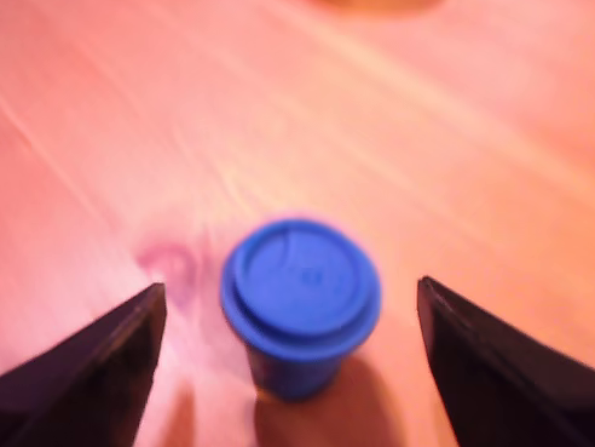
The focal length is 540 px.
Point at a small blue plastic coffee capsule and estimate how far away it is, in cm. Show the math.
Position in the image: (301, 305)
Edge pixels: (236, 334), (376, 270)
Apparent size = √((376 - 236)² + (334 - 270)²) = 154 px
Real size ≈ 3.4 cm
Distance from the camera = focal length × real size / apparent size = 540 × 3.4 / 154 = 11.9 cm
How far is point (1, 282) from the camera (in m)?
0.165
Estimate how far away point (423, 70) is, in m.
0.243
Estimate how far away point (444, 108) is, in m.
0.225
